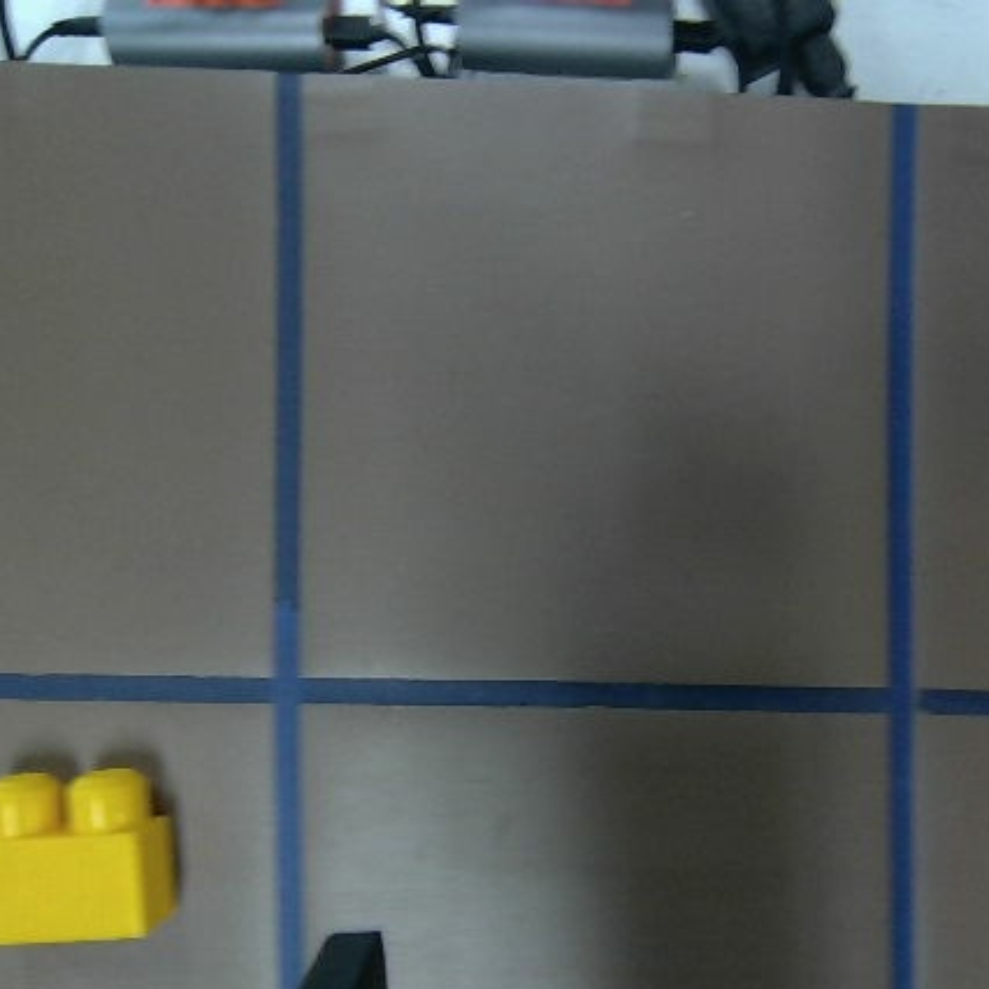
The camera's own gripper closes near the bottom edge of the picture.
Input: Estimate the distance between the fingertips and the yellow block. In inches, please.
Output: 12.5 inches.
